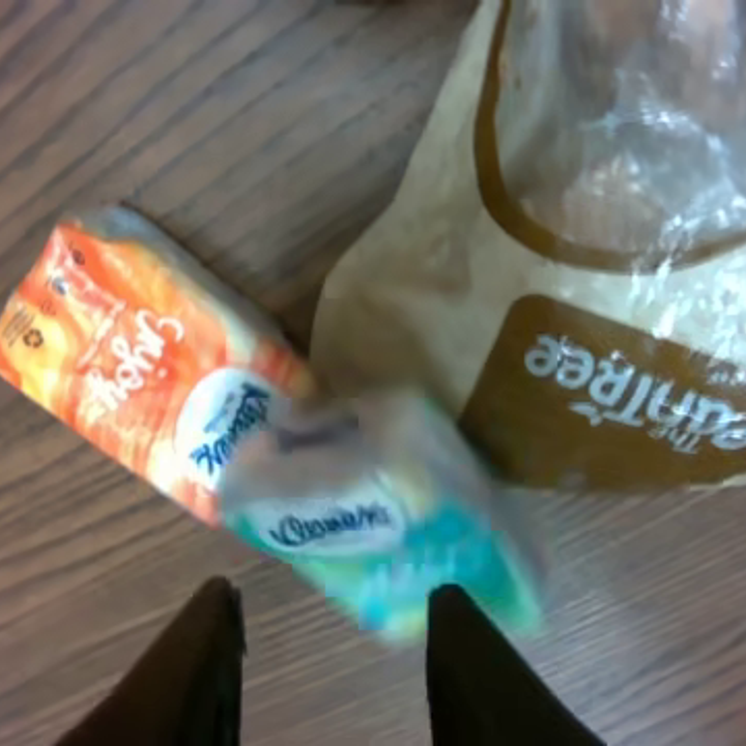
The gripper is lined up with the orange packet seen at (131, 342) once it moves 6cm left and 1cm up.
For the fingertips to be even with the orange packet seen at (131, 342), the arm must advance 8cm.
